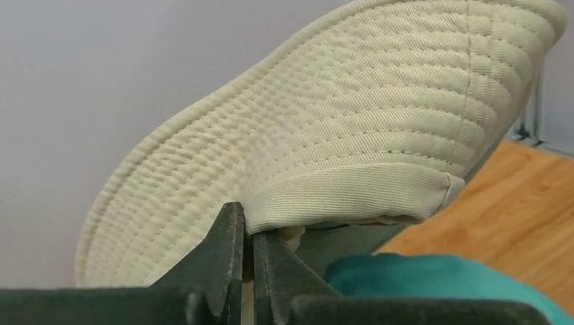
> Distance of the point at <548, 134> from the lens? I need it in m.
0.805 m
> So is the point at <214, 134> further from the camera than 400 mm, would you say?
No
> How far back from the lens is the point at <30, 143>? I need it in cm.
42.5 cm
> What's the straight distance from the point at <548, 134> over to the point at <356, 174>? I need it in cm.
81.6 cm
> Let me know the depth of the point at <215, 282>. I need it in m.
0.084 m
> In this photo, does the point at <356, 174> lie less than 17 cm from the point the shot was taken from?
Yes
